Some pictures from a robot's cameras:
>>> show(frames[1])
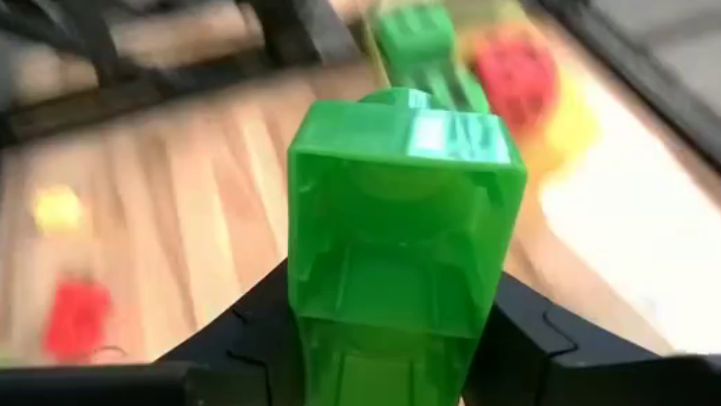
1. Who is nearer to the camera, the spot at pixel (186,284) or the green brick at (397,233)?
green brick at (397,233)
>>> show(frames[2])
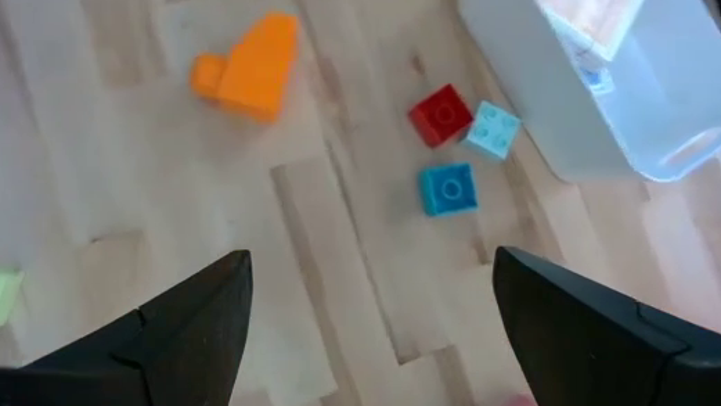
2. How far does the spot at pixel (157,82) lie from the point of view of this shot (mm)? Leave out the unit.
293
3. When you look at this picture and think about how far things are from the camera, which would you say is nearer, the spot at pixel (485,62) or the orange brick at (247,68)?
orange brick at (247,68)
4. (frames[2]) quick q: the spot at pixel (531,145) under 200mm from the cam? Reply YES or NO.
NO
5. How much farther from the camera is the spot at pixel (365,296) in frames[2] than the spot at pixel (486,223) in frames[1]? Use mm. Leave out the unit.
240
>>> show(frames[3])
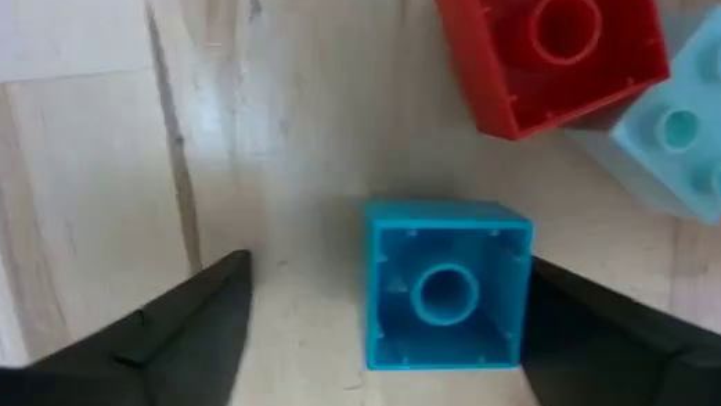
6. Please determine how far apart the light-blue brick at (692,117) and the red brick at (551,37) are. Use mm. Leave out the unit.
32
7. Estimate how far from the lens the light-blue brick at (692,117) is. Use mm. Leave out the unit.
90
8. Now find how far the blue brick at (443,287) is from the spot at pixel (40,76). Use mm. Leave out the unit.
98
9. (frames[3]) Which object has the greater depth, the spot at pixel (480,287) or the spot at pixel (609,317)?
spot at pixel (480,287)
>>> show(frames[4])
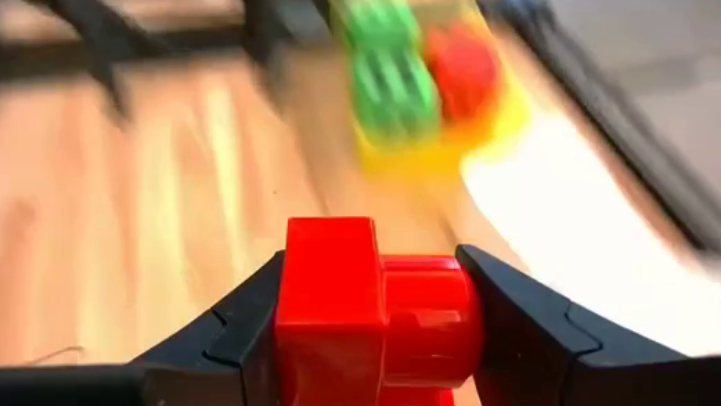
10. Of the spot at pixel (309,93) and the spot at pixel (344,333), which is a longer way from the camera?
spot at pixel (309,93)
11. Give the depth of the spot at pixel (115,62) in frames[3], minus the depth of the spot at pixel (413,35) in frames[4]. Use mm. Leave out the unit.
-438
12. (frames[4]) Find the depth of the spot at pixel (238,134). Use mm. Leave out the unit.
516
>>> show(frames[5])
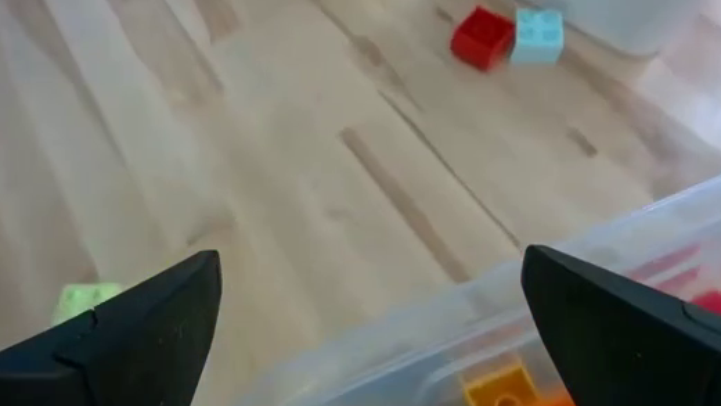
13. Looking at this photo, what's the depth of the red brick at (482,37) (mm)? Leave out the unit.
314
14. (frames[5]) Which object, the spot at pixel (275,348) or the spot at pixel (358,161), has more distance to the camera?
spot at pixel (358,161)
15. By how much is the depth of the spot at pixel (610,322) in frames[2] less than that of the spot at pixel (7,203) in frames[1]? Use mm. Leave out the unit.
405
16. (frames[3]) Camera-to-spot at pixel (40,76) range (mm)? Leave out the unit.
95
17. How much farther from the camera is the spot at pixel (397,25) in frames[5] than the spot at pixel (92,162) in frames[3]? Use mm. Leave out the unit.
248
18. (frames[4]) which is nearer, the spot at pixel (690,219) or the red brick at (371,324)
red brick at (371,324)
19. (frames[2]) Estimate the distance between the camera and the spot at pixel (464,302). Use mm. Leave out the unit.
323
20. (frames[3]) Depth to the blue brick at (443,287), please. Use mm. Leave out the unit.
93
